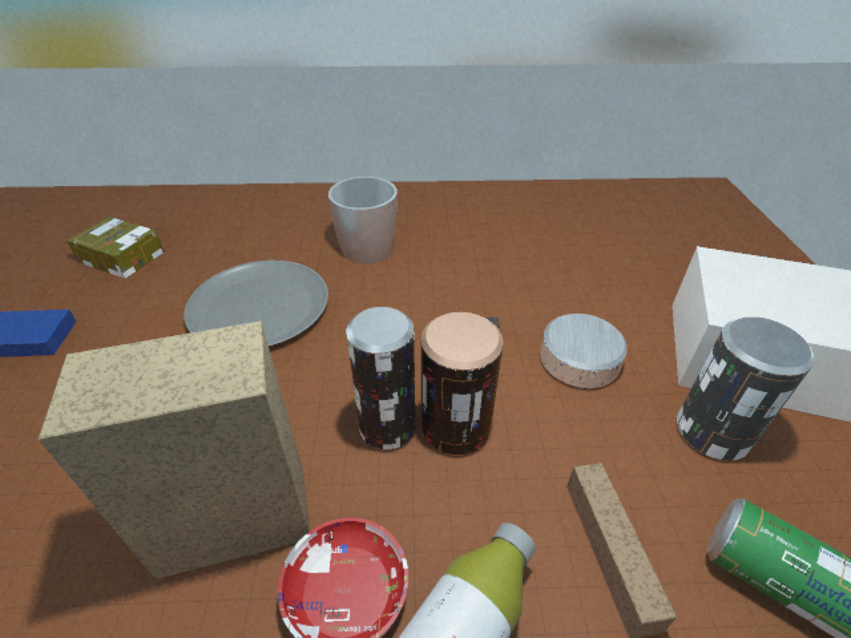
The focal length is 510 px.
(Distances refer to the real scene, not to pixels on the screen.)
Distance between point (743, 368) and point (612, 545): 170 millimetres
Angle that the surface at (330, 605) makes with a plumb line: 90°
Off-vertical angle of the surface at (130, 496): 0°
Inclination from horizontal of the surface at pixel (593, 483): 0°
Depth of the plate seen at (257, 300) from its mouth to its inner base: 11 millimetres
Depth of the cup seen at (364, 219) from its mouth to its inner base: 86 millimetres
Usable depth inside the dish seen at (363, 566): 19 millimetres
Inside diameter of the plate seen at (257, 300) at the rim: 161 millimetres
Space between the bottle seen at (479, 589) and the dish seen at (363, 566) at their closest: 11 millimetres
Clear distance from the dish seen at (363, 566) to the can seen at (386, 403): 75 millimetres
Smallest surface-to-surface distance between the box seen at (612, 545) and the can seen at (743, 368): 103 millimetres
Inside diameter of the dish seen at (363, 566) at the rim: 87 millimetres
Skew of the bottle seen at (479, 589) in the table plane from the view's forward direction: 37°
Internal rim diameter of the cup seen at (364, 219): 81 millimetres
